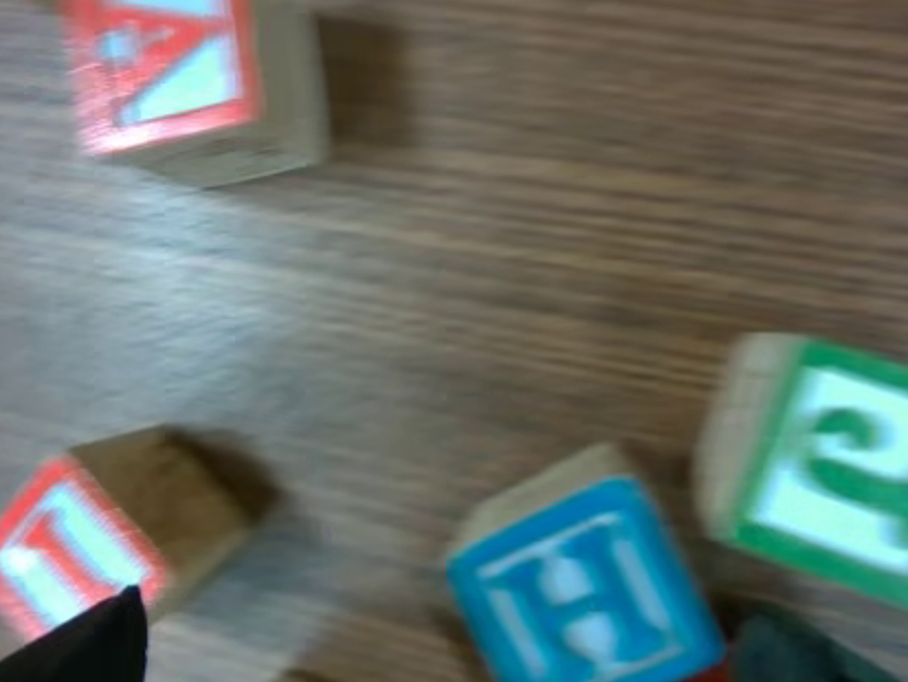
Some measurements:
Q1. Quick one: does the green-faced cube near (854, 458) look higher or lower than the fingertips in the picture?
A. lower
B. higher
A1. B

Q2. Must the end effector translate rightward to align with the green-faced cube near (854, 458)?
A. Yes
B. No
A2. A

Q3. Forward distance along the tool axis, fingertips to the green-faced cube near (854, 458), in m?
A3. 0.010 m

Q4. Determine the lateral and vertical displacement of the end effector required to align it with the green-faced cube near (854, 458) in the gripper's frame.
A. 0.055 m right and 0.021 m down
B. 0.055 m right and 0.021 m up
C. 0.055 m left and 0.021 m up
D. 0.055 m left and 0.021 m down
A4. B

